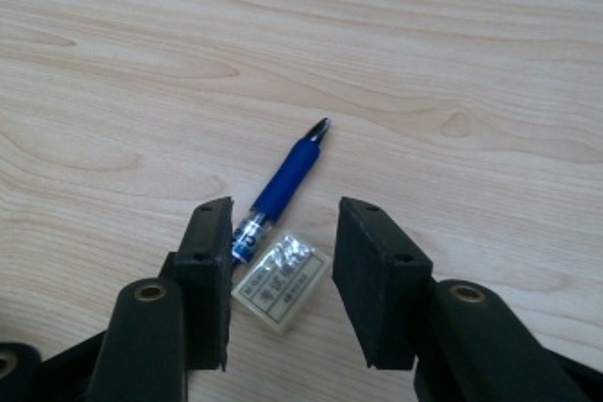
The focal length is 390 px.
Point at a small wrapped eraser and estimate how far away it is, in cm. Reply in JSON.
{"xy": [281, 284], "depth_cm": 13.6}
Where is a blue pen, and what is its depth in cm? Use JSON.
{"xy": [283, 177], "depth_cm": 15.7}
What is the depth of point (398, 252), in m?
0.076
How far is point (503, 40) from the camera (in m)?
0.186
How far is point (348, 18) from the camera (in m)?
0.203
